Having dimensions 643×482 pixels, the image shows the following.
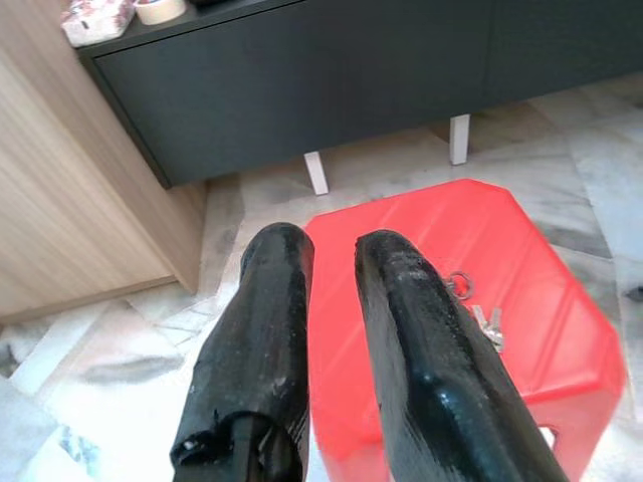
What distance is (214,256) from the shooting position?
1.13 metres

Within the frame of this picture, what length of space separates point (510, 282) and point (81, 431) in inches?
35.73

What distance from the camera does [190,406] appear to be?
0.194 ft

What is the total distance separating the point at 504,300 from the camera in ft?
1.22

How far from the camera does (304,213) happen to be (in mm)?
1170

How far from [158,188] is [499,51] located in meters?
0.82

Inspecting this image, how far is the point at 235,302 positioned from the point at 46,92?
78.0cm

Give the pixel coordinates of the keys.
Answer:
[481, 316]

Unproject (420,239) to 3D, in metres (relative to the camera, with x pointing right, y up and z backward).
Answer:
(0.110, -0.006, -0.443)

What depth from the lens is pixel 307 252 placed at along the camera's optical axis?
9.1 cm

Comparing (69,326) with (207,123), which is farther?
(69,326)

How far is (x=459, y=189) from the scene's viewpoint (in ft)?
1.59

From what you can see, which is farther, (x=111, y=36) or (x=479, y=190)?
(x=111, y=36)

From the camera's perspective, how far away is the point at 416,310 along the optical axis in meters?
0.06

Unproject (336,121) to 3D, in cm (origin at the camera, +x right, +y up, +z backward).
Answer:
(3.9, 25.7, -92.9)

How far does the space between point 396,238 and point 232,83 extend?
846mm

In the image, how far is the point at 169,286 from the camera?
1087mm

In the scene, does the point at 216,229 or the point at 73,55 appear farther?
the point at 216,229
